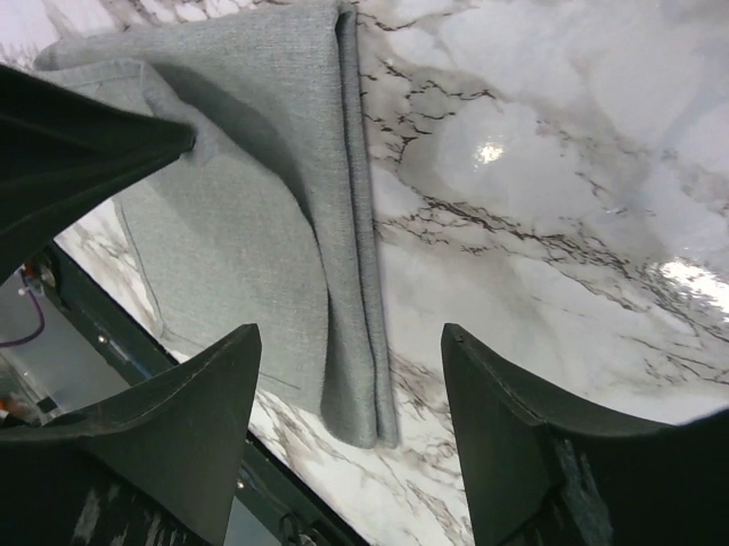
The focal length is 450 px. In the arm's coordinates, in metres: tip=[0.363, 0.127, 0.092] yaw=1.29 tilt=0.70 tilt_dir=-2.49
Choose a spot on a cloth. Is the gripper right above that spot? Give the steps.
Cloth: pixel (252, 230)
Spot straight below the gripper: (447, 253)
Gap right in the image ≈ -0.120 m
Gap up in the image ≈ -0.012 m, ignoring height (the point only appears above the landing spot because of the viewpoint)
Image right, in the arm's axes = (cos(yaw), sin(yaw)) = (cos(1.29), sin(1.29)) = (0.277, 0.961)
Image up, in the arm's axes = (-sin(yaw), cos(yaw)) = (-0.961, 0.277)
Move = gap right × image right + gap up × image up = -0.120 × (0.277, 0.961) + (-0.012) × (-0.961, 0.277) = (-0.022, -0.119) m
Goal = tip + move = (0.363, 0.127) + (-0.022, -0.119) = (0.341, 0.008) m
Length of the move = √((-0.022)² + (-0.119)²) = 0.121 m
Lined up (within 0.02 m)? 0.121 ≥ 0.02, so no
